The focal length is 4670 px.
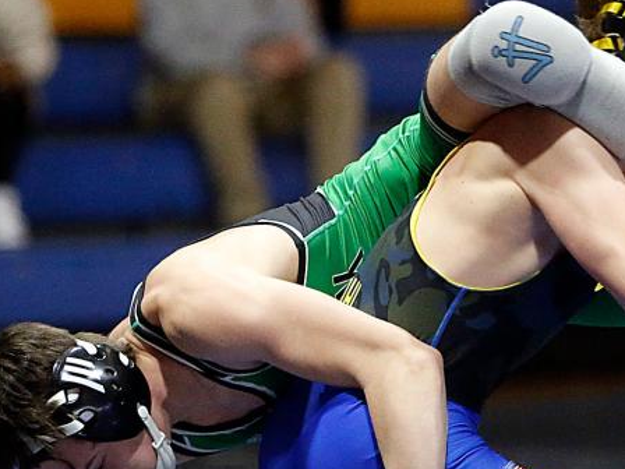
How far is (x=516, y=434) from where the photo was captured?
13332 millimetres

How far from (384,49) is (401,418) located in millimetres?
11236

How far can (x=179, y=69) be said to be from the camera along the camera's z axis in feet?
51.8

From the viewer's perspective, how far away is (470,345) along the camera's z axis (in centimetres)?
651

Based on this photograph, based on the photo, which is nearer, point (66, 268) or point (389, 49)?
point (66, 268)

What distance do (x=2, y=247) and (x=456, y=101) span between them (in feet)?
26.9

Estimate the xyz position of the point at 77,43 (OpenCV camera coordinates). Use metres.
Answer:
(-0.82, -0.67, 16.42)

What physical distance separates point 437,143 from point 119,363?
66 centimetres

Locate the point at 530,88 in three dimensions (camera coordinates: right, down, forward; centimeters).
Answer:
(29, -19, 616)

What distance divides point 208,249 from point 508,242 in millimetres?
415

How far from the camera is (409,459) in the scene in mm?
6061

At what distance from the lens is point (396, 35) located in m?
17.6

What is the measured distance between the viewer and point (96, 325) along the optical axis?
15025 mm

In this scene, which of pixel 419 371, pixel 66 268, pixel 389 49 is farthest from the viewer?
pixel 389 49

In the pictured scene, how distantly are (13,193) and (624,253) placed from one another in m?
8.77

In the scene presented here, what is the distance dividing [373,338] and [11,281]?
332 inches

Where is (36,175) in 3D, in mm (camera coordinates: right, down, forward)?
(-914, -197, 15533)

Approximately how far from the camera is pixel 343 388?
6460 mm

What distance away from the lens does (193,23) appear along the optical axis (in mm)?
15800

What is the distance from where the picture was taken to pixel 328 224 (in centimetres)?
680

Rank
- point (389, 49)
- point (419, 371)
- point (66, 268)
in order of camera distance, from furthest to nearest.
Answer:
point (389, 49) > point (66, 268) > point (419, 371)

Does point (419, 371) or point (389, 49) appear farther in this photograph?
point (389, 49)

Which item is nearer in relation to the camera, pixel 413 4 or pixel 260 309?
pixel 260 309
